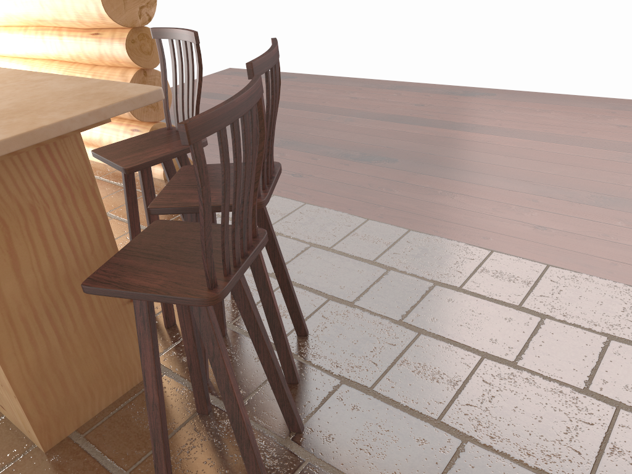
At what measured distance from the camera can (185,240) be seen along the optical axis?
1678 mm

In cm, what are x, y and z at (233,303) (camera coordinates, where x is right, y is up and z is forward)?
(-43, -34, 284)

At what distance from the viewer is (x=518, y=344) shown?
93.0 inches

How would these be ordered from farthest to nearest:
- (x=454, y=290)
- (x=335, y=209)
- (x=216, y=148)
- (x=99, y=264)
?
(x=216, y=148)
(x=335, y=209)
(x=454, y=290)
(x=99, y=264)

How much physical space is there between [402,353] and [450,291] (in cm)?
52

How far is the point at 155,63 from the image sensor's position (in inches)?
160

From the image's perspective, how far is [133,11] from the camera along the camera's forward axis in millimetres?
3781

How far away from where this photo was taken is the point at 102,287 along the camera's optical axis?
4.89 ft

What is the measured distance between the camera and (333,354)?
242 cm

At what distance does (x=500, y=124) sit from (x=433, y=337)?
9.61 feet

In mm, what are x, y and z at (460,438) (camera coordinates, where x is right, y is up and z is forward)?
(521, -725, 1969)

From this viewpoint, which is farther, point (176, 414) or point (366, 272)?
point (366, 272)

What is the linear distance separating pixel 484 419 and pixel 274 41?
1565 mm

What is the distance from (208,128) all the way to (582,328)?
77.4 inches

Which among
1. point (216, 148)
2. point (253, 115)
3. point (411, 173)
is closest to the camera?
point (253, 115)

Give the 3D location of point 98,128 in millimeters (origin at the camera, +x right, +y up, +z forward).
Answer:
(-1832, 912, 4609)

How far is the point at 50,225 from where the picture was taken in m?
1.91

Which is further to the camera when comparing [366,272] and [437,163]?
[437,163]

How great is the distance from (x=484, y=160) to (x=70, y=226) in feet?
10.2

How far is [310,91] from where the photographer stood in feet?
21.1

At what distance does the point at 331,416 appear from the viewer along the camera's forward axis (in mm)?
2118

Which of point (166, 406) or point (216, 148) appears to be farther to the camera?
point (216, 148)

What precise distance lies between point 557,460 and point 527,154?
2.79 metres
